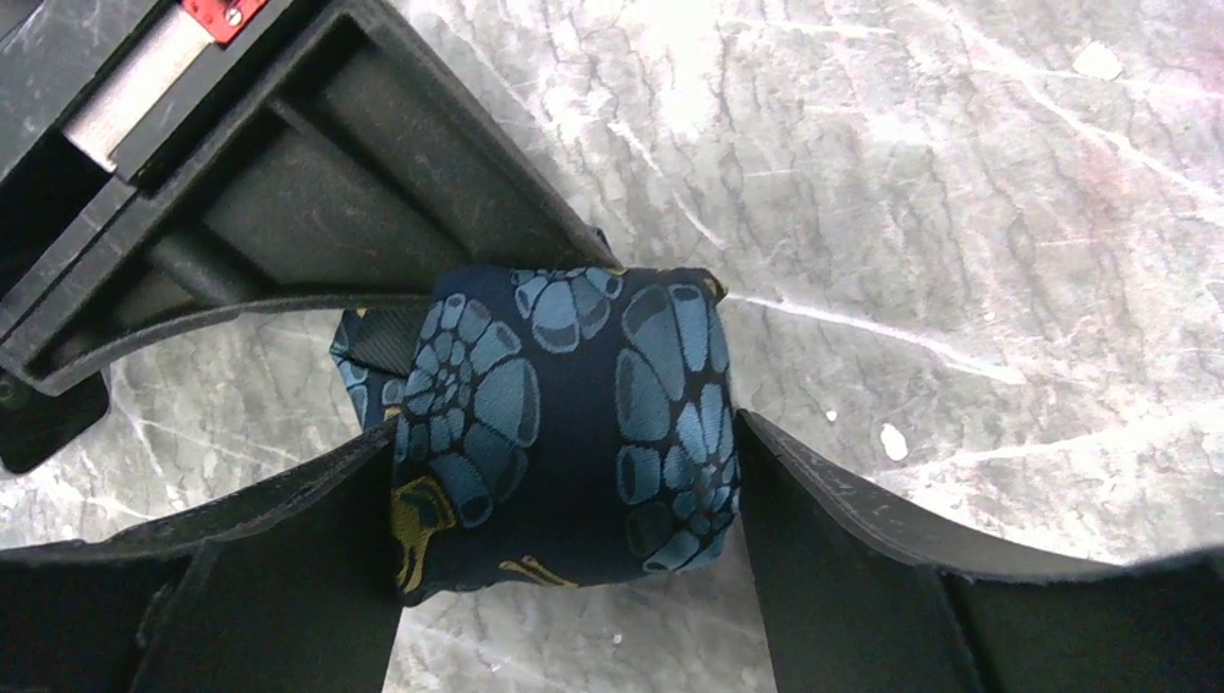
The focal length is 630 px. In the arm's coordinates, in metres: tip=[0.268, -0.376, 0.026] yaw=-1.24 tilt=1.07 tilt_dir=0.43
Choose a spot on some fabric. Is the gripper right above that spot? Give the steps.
Fabric: at (567, 490)
Spot straight below the gripper: (584, 423)
Error right in the image ≈ 0.007 m, ignoring height (the point only appears left of the landing spot because of the viewpoint)
Error up in the image ≈ -0.014 m
Image right, in the arm's axes = (cos(yaw), sin(yaw)) = (cos(-1.24), sin(-1.24)) = (0.325, -0.946)
Image up, in the arm's axes = (-sin(yaw), cos(yaw)) = (0.946, 0.325)
Move = error right × image right + error up × image up = 0.007 × (0.325, -0.946) + (-0.014) × (0.946, 0.325) = (-0.011, -0.011) m
New position = tip + move = (0.268, -0.376) + (-0.011, -0.011) = (0.257, -0.387) m
Length of the move = √((-0.011)² + (-0.011)²) = 0.016 m
Lined up (within 0.02 m)? 0.016 < 0.02, so yes
